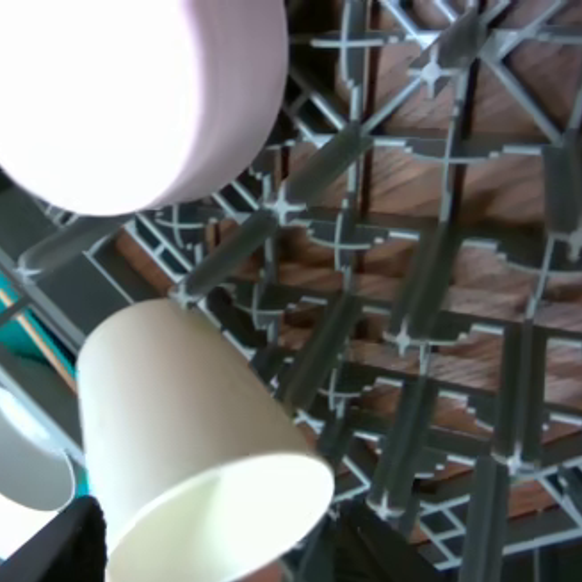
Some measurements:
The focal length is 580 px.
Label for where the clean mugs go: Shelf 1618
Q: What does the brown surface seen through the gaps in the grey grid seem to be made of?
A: It seems to be made of wood.
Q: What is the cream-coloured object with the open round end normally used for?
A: Holding drinks
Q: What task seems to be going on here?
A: Cups seem to be getting put into or taken out of a dish rack.
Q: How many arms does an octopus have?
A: An octopus has eight arms.
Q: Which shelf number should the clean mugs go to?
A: The clean mugs should go to shelf 1618.
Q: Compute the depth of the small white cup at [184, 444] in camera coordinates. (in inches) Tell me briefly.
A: Depth: 6.4 inches.
